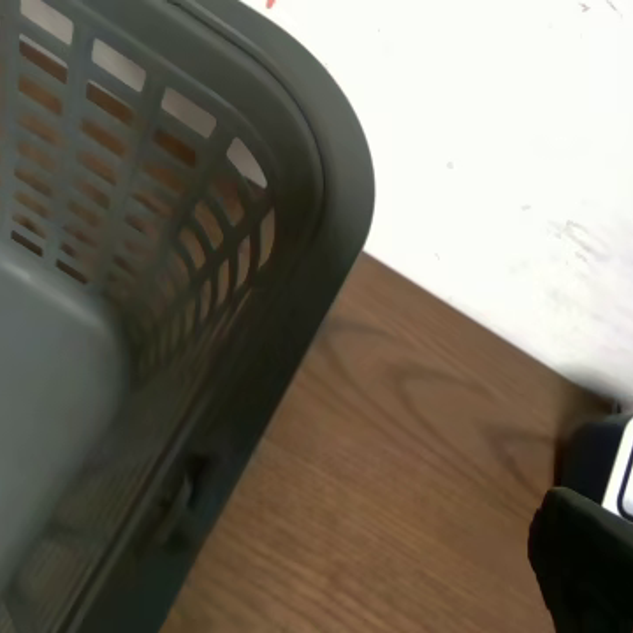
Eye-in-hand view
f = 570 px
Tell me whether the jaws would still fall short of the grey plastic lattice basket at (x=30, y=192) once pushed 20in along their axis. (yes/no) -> no
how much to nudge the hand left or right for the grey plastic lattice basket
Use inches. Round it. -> left 5
